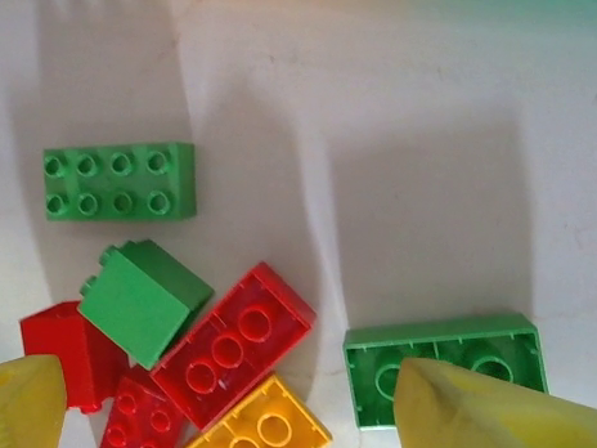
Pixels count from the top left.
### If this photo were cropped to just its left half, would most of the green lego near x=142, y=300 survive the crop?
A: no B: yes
B

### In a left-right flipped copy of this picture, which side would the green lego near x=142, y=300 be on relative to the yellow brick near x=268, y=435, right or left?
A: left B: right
B

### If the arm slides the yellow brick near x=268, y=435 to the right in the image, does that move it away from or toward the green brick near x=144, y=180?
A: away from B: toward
A

